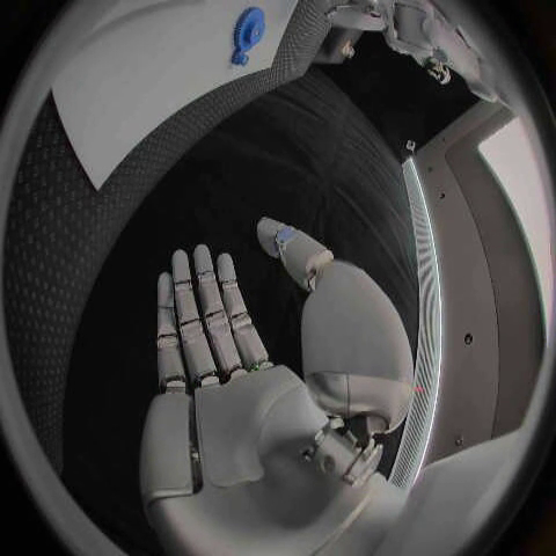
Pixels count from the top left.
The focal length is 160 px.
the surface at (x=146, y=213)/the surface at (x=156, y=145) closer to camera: The surface at (x=156, y=145)
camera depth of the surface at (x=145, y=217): 0.18 meters
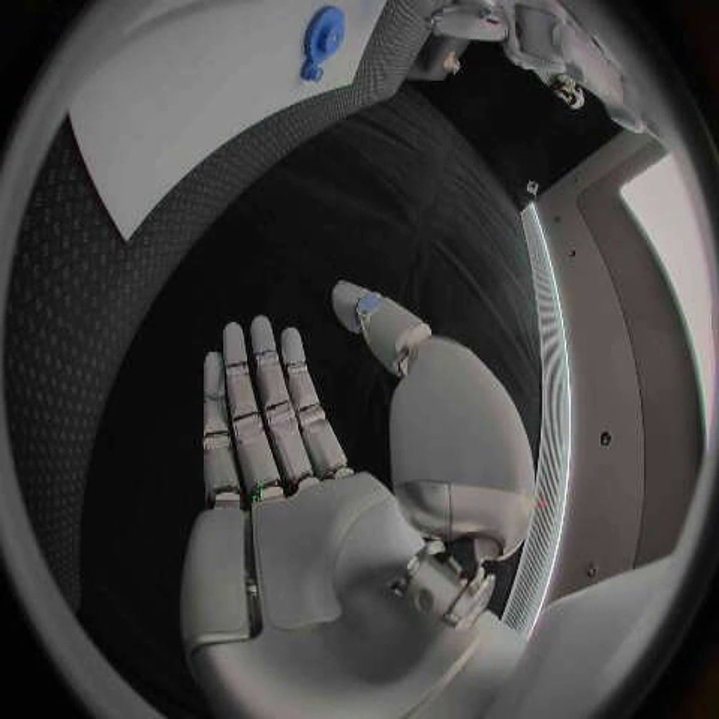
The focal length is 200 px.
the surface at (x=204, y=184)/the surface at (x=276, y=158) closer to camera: The surface at (x=204, y=184)
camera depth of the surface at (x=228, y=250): 0.20 meters
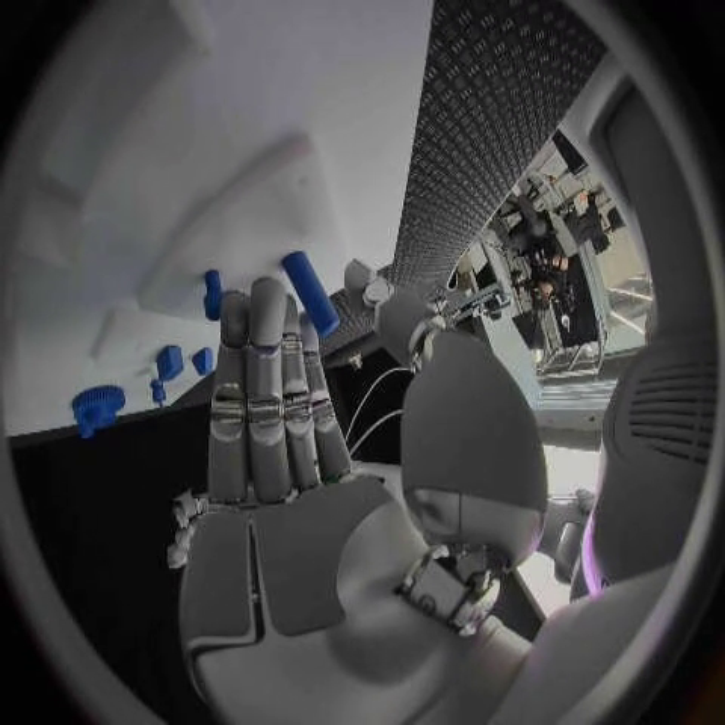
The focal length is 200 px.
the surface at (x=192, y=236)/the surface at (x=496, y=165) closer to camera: The surface at (x=192, y=236)
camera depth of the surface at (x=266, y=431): 0.08 meters
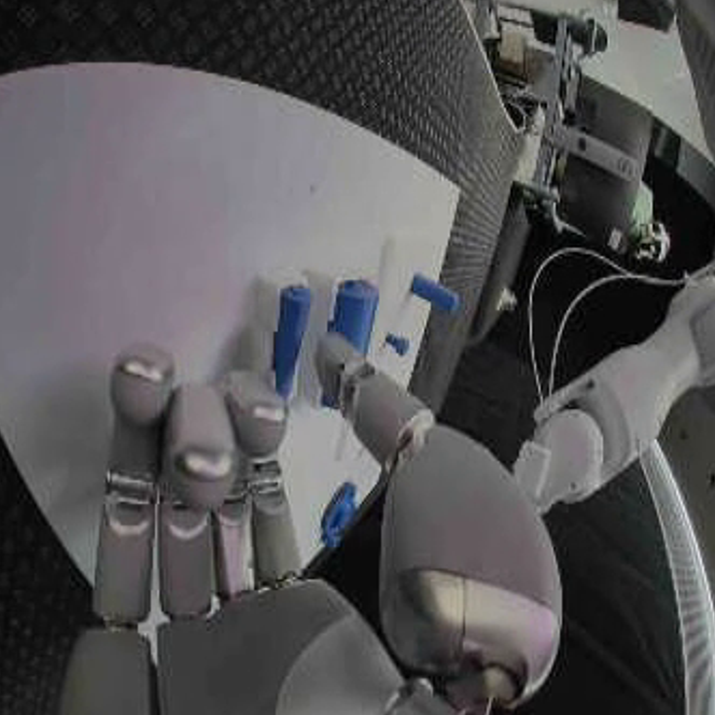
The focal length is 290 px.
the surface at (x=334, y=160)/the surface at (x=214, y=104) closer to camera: The surface at (x=214, y=104)
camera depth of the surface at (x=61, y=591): 0.07 meters
